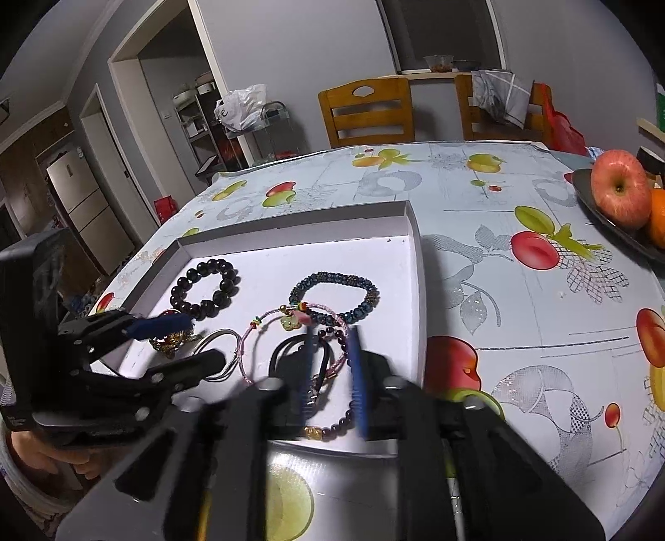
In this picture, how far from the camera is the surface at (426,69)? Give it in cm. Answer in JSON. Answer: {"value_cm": 84.6}
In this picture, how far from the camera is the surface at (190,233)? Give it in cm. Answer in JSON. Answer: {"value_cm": 39.9}
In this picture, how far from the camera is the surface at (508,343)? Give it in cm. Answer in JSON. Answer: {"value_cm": 13.2}
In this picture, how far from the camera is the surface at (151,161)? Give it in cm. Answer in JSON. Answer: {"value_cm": 172.9}
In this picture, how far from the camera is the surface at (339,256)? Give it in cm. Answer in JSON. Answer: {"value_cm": 23.3}
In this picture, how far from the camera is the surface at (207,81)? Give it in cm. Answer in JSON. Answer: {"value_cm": 177.6}
